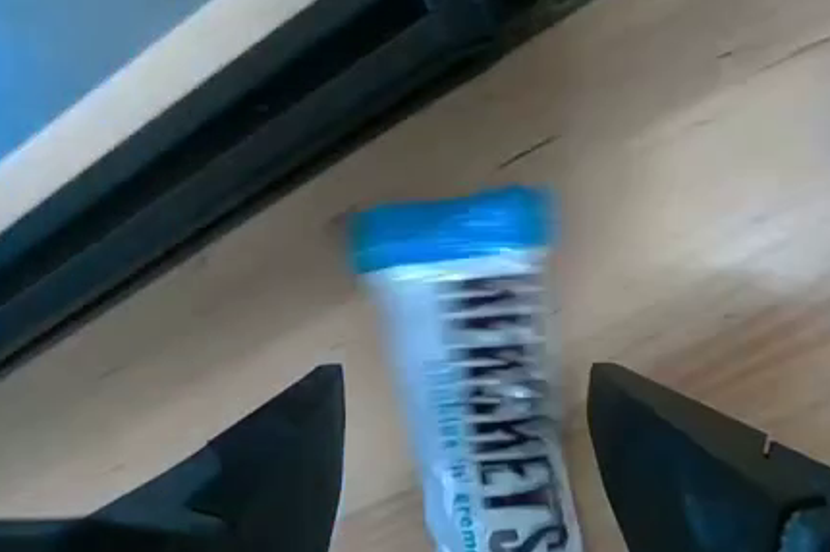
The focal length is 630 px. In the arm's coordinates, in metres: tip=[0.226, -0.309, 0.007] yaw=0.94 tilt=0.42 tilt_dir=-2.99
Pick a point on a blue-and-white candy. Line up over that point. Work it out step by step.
Blue-and-white candy: at (470, 419)
Going straight down, the gripper lands at: (481, 388)
Error right in the picture ~ -0.002 m
Error up in the picture ~ -0.005 m
Picture right, in the arm's axes = (cos(yaw), sin(yaw)) = (cos(0.94), sin(0.94)) = (0.590, 0.808)
Picture up, in the arm's axes = (-sin(yaw), cos(yaw)) = (-0.808, 0.590)
Move = error right * picture right + error up * picture up = -0.002 * (0.590, 0.808) + (-0.005) * (-0.808, 0.590) = (0.003, -0.005) m
Goal = tip + move = (0.226, -0.309) + (0.003, -0.005) = (0.229, -0.314) m
Distance to move = sqrt(0.003**2 + (-0.005)**2) = 0.006 m
Lined up to begin with (within 0.02 m)? 0.006 < 0.02, so yes
